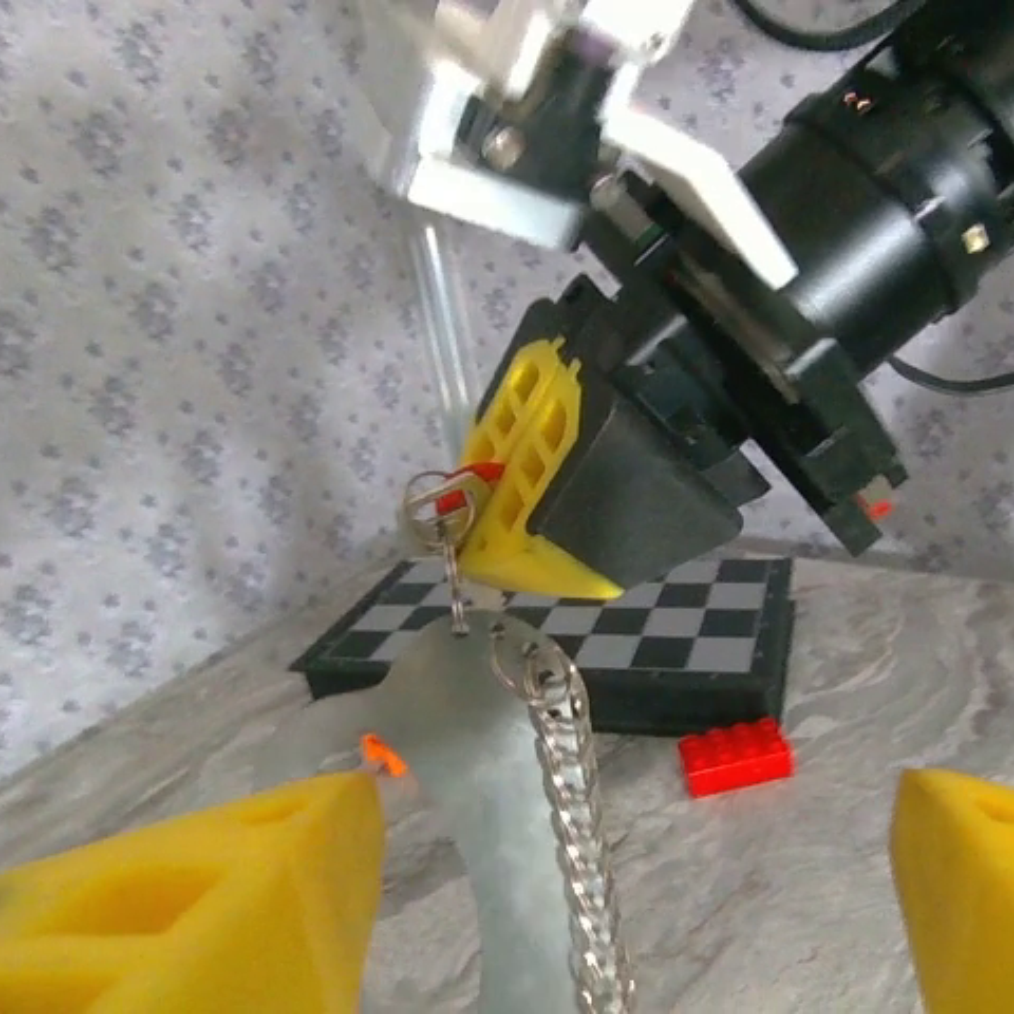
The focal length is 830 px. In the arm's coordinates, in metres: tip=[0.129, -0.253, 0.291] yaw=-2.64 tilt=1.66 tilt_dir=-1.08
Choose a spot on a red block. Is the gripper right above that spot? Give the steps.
Red block: at (736, 755)
Spot straight below the gripper: below the image
Gap right in the image ≈ 0.030 m
Gap up in the image ≈ 0.336 m
Image right, in the arm's axes = (cos(yaw), sin(yaw)) = (cos(-2.64), sin(-2.64)) = (-0.877, -0.481)
Image up, in the arm's axes = (-sin(yaw), cos(yaw)) = (0.481, -0.877)
Move = gap right × image right + gap up × image up = 0.030 × (-0.877, -0.481) + 0.336 × (0.481, -0.877) = (0.135, -0.309) m
New position = tip + move = (0.129, -0.253) + (0.135, -0.309) = (0.264, -0.562) m
Length of the move = √(0.135² + (-0.309)²) = 0.337 m
Lined up (within 0.02 m)? 0.337 ≥ 0.02, so no
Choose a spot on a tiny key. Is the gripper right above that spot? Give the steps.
Tiny key: at (459, 508)
Spot straight below the gripper: below the image
Gap right in the image ≈ -0.044 m
Gap up in the image ≈ 0.114 m
Image right, in the arm's axes = (cos(yaw), sin(yaw)) = (cos(-2.64), sin(-2.64)) = (-0.877, -0.481)
Image up, in the arm's axes = (-sin(yaw), cos(yaw)) = (0.481, -0.877)
Move = gap right × image right + gap up × image up = -0.044 × (-0.877, -0.481) + 0.114 × (0.481, -0.877) = (0.093, -0.079) m
New position = tip + move = (0.129, -0.253) + (0.093, -0.079) = (0.222, -0.332) m
Length of the move = √(0.093² + (-0.079)²) = 0.122 m
Lined up (within 0.02 m)? 0.122 ≥ 0.02, so no
